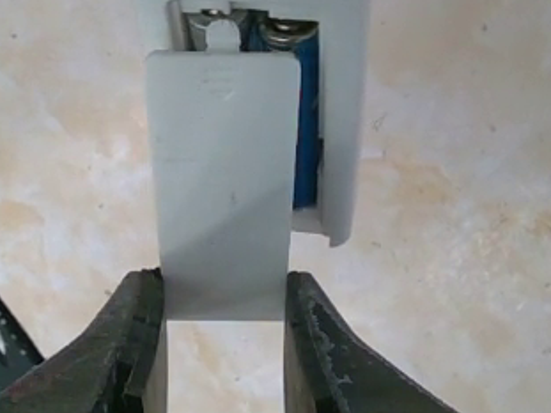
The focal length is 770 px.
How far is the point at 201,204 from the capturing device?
130 millimetres

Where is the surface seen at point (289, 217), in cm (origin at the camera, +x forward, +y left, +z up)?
(13.3, -0.2, -0.2)

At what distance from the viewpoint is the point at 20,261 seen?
32.4 cm

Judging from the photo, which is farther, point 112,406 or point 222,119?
point 222,119

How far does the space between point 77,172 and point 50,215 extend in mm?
23

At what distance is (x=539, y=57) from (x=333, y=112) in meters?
0.17

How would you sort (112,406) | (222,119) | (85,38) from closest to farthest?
(112,406), (222,119), (85,38)

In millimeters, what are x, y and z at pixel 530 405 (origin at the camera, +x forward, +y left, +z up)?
(305, -99, -77)

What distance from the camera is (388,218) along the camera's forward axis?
293 mm

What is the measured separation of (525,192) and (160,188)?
189 millimetres

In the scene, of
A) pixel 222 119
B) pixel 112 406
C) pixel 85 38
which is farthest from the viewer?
pixel 85 38

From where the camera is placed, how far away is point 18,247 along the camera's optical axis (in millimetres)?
323

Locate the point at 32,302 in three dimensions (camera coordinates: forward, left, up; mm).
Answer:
(329, 105, -41)

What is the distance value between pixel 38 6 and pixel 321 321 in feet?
0.74

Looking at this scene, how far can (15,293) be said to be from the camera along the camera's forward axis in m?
0.33

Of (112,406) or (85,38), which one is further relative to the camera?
(85,38)

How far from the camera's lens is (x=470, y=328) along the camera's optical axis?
300mm

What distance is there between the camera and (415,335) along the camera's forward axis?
304 mm

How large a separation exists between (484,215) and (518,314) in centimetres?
4.1

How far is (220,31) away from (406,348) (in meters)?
0.22

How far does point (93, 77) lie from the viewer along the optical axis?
296 mm

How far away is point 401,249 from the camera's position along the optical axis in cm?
29.6
